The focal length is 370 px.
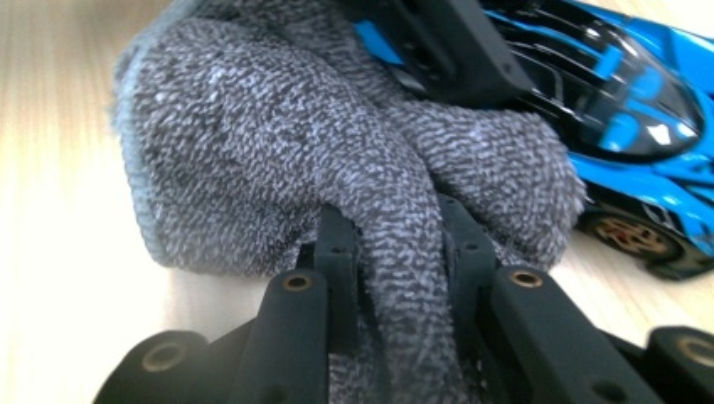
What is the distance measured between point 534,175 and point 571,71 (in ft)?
0.135

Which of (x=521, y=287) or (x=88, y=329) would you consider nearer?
(x=521, y=287)

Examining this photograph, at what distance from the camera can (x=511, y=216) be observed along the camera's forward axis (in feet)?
0.279

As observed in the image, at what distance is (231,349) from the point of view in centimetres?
6.4

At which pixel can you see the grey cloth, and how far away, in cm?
(278, 152), 8.3 cm

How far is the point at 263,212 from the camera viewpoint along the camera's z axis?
0.293ft

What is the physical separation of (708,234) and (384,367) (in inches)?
3.51

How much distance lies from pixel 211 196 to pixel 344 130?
35 mm

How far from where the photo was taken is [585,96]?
9.9cm

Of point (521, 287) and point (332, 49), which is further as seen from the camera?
point (332, 49)

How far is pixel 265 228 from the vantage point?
0.299 feet

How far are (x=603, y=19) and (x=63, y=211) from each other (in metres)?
0.200

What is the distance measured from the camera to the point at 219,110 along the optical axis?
0.079 meters

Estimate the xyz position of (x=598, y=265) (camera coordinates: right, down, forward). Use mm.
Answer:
(76, 20, 114)

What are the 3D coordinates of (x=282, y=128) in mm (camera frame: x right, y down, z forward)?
(-16, -17, 82)

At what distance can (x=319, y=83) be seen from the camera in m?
0.084

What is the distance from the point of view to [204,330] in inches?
4.70
